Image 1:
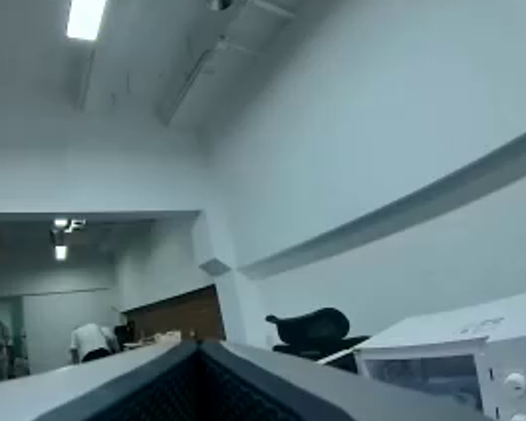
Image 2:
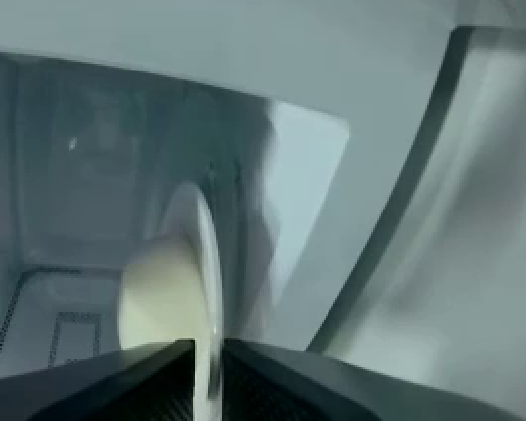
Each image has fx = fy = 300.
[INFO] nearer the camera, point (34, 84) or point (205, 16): Point (205, 16)
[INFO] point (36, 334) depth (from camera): 0.3 m
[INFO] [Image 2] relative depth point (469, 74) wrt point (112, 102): -0.2 m
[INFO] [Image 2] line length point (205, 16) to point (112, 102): 0.3 m
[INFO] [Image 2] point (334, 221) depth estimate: 0.1 m
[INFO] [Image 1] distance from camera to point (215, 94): 2.9 m
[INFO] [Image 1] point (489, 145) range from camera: 1.2 m
